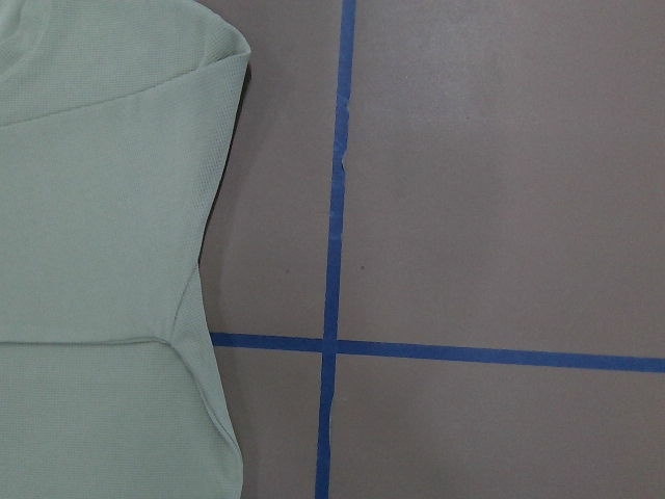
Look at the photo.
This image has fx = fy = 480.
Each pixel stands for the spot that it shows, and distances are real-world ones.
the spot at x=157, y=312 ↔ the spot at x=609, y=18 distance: 38 cm
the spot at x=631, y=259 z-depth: 33 cm
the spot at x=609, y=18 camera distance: 34 cm
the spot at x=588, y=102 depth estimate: 34 cm
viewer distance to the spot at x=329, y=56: 35 cm
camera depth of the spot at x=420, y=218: 34 cm
